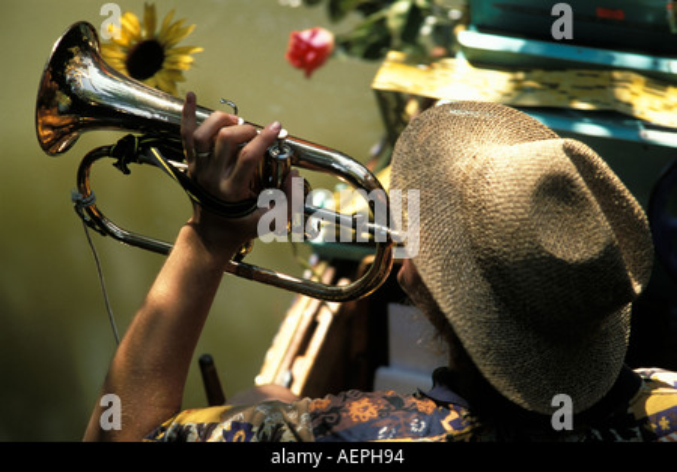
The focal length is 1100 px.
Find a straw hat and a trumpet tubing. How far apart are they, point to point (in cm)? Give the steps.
Straw hat: at (524, 250), depth ≈ 93.9 cm
Trumpet tubing: at (160, 116), depth ≈ 119.5 cm
Gap in the image plane ≈ 38.0 cm
Depth gap = 119.5 - 93.9 = 25.6 cm
Total distance = √(gap in the image plane² + depth gap²) = √(38.0² + 25.6²) = 45.8 cm
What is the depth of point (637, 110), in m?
1.46
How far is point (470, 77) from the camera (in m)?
1.55
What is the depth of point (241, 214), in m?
1.08
